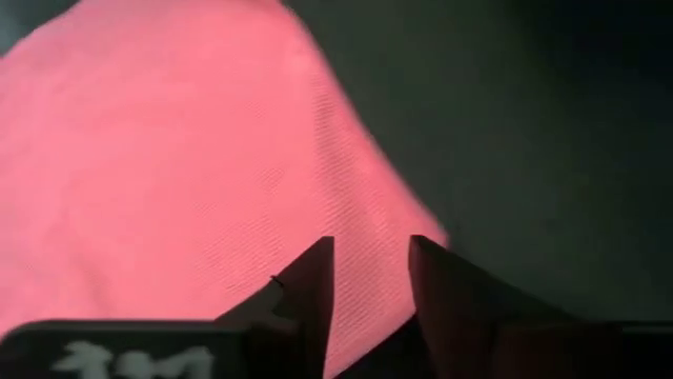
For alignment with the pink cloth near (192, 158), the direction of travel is left.
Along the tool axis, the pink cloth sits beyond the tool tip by 8.8 centimetres.
